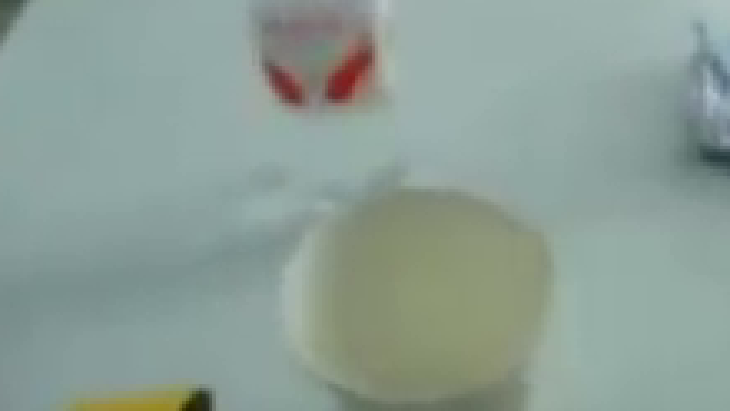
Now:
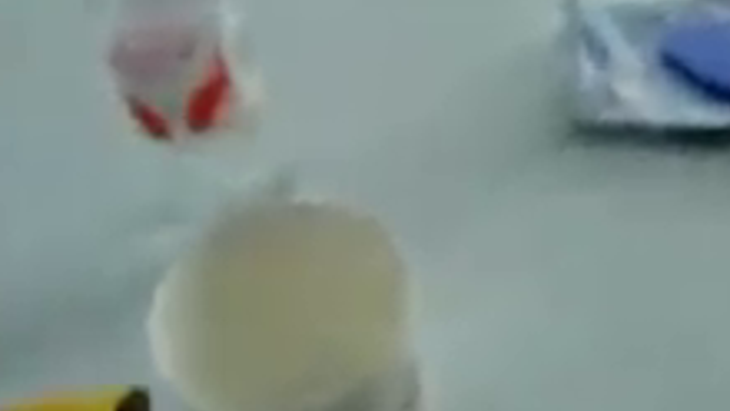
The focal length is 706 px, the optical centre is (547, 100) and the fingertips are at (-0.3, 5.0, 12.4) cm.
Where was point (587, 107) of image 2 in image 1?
[708, 132]
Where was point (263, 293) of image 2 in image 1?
[404, 271]
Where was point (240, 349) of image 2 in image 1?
[376, 324]
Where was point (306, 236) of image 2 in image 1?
[456, 221]
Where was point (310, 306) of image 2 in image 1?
[453, 289]
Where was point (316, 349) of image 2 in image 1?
[459, 333]
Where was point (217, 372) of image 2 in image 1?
[351, 345]
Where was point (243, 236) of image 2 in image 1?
[391, 212]
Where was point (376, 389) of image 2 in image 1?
[512, 380]
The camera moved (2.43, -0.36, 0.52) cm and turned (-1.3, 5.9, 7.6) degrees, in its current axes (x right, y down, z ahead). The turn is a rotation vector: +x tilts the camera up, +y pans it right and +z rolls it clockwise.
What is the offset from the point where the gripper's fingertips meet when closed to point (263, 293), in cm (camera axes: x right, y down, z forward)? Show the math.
Same point in image 1: (404, 271)
Lens distortion: too large to triangulate
Depth by eye ≈ 17.8 cm
Right of the camera ≈ -7.8 cm
Down from the camera ≈ 5.3 cm
Offset = (right, down, depth) − fingertips = (-7.8, 5.3, 17.8) − (-0.3, 5.0, 12.4) = (-7.5, 0.3, 5.4) cm
Is that point where the fingertips would close? no
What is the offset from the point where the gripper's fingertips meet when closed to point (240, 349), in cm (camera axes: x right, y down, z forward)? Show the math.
Same point in image 1: (376, 324)
Lens distortion: too large to triangulate
Depth by eye ≈ 16.1 cm
Right of the camera ≈ -7.9 cm
Down from the camera ≈ 6.4 cm
Offset = (right, down, depth) − fingertips = (-7.9, 6.4, 16.1) − (-0.3, 5.0, 12.4) = (-7.6, 1.4, 3.7) cm
Is that point where the fingertips would close? no
